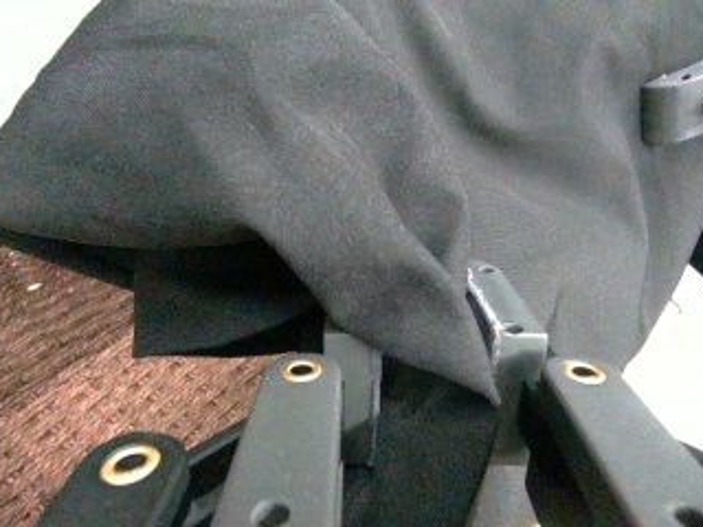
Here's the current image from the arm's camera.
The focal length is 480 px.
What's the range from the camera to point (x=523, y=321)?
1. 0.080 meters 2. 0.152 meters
1
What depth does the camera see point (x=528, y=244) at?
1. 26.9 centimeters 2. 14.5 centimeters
2
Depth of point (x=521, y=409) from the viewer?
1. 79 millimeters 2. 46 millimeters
1
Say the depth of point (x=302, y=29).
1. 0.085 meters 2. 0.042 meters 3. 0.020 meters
1
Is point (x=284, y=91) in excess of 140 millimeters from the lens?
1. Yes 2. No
2
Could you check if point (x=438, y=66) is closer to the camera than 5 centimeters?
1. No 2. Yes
1
